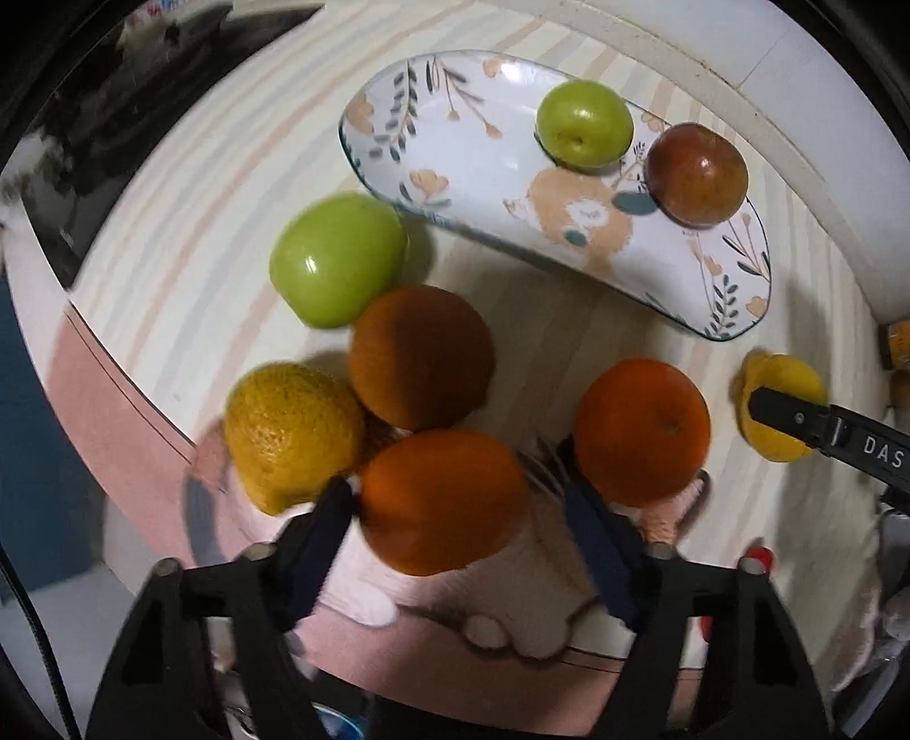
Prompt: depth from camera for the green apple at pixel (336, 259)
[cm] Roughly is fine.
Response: 11cm

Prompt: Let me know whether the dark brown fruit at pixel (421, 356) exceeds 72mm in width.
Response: no

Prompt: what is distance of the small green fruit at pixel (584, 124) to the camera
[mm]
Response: 127mm

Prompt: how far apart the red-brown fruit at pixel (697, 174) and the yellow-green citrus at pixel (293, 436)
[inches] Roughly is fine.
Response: 9in

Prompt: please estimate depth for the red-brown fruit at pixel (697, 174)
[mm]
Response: 123mm

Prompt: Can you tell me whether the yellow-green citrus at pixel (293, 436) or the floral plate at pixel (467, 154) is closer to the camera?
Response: the yellow-green citrus

